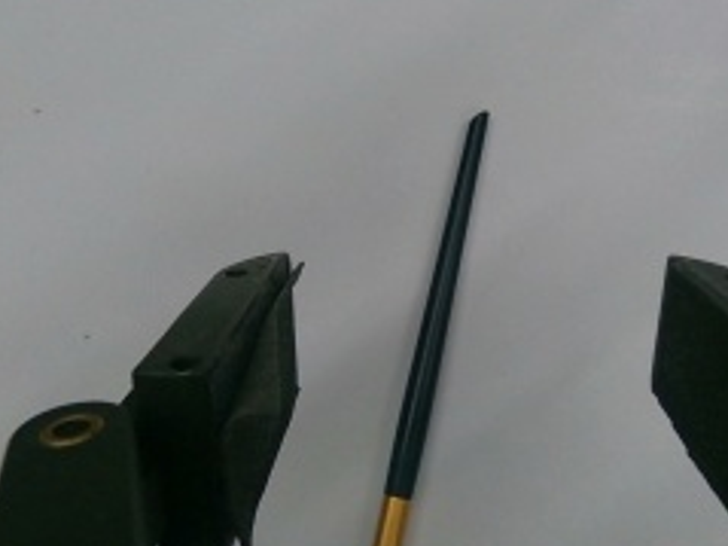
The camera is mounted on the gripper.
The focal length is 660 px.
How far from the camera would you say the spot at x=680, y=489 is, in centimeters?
16.5 cm
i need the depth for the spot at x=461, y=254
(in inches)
7.3 in
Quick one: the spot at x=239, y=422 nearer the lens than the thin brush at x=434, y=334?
yep
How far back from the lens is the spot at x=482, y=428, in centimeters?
17.5 cm
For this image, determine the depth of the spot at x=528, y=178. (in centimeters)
18.8 cm
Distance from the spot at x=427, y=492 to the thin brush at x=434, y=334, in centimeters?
4.2 cm
